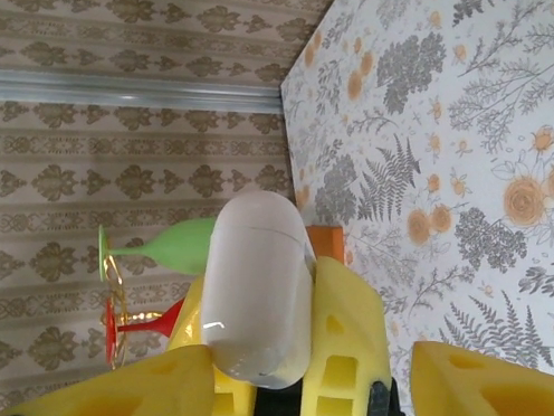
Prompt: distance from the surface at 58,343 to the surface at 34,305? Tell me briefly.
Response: The real-world distance between the surface at 58,343 and the surface at 34,305 is approximately 7.5cm.

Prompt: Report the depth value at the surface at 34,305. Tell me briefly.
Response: Relative to the camera, the surface at 34,305 sits at a depth of 74.8cm.

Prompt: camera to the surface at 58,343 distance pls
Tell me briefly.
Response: From where the picture was taken, the surface at 58,343 is about 74.5cm away.

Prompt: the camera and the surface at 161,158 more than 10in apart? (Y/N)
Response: Y

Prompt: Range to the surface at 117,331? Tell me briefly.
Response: The estimated depth of the surface at 117,331 from the camera is 51.0cm.

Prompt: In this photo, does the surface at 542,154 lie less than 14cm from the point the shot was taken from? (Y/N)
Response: N

